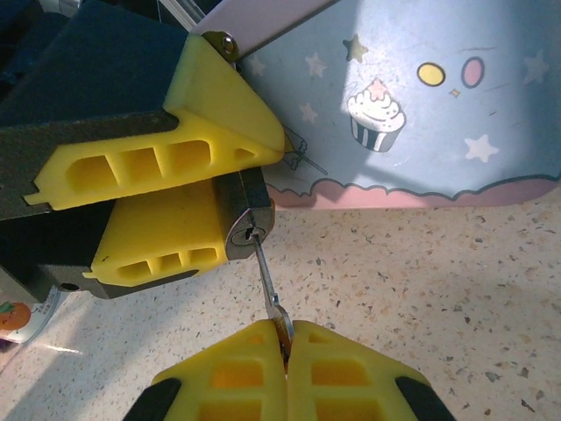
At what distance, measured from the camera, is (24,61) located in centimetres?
8.7

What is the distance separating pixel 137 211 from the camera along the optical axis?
4.69 inches

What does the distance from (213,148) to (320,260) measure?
0.124 m

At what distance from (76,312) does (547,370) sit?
395 mm

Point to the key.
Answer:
[266,276]

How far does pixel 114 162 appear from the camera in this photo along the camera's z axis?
3.11 inches

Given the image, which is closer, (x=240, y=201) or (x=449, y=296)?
(x=240, y=201)

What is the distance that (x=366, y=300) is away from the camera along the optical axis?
6.50 inches

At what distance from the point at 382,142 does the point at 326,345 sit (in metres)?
0.051

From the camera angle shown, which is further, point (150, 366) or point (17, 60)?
point (150, 366)

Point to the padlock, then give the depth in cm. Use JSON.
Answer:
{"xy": [242, 220], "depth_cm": 9.9}

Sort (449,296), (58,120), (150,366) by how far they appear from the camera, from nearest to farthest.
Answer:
(58,120) → (449,296) → (150,366)

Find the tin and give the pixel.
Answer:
(421, 114)

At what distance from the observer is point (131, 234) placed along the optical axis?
0.372 ft

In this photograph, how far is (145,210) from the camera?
12.0 cm

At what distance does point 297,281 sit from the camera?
0.198 metres

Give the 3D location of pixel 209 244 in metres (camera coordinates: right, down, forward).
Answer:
(-0.025, 0.010, 0.118)

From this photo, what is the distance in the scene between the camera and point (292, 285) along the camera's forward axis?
19.9cm

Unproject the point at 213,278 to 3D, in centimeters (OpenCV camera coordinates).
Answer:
(-4.9, 4.6, 24.7)

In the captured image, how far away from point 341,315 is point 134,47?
0.141 metres
